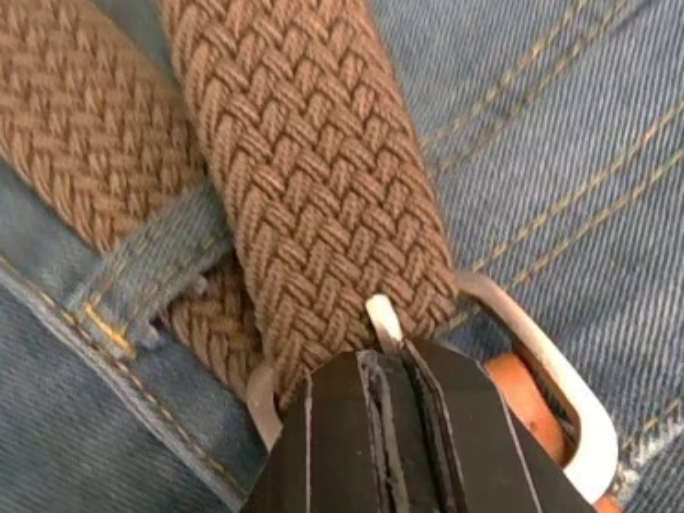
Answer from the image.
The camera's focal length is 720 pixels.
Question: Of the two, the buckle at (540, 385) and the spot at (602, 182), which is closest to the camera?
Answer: buckle at (540, 385)

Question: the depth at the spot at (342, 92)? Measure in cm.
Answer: 10.0

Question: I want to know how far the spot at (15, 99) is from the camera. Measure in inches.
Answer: 4.9

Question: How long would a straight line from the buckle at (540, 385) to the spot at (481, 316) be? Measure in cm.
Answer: 1.6

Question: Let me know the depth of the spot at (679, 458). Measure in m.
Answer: 0.097

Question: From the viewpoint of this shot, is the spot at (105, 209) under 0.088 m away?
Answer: no

